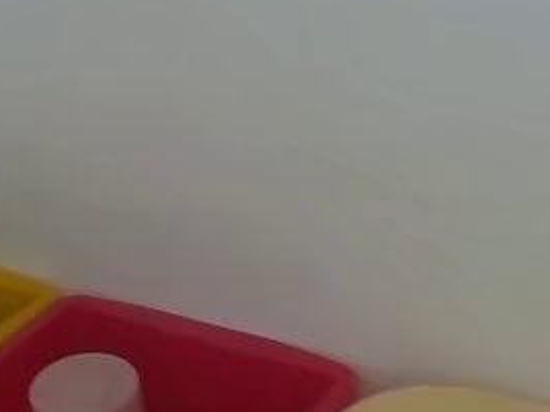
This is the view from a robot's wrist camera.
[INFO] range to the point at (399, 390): 0.354m
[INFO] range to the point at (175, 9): 0.360m
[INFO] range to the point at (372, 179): 0.352m
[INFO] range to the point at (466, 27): 0.312m
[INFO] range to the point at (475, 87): 0.319m
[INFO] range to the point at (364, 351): 0.389m
